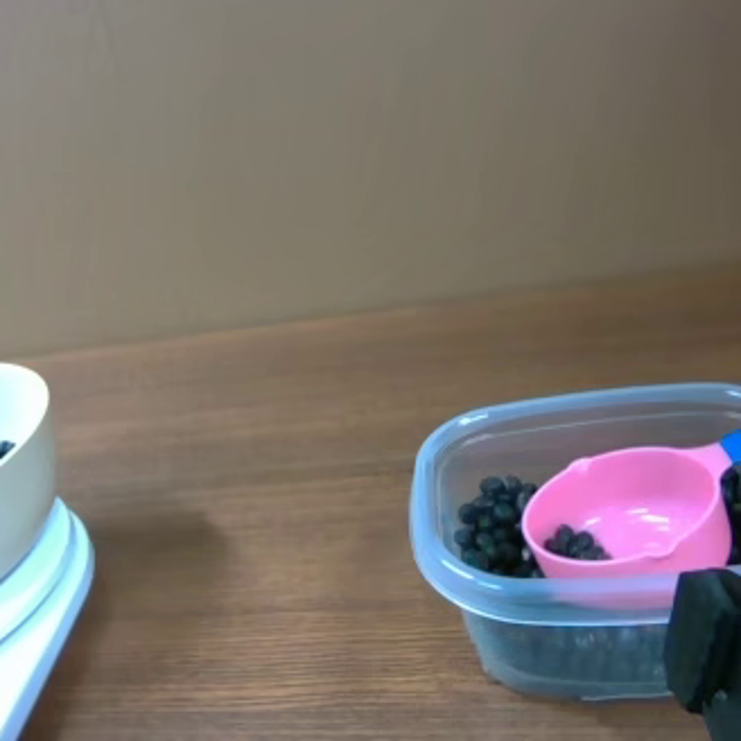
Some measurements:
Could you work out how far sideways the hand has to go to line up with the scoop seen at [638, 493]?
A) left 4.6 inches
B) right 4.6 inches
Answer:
B)
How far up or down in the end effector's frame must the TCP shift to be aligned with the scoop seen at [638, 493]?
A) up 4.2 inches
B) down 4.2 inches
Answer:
B)
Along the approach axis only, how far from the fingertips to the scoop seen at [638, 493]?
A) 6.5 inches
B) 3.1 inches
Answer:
A)
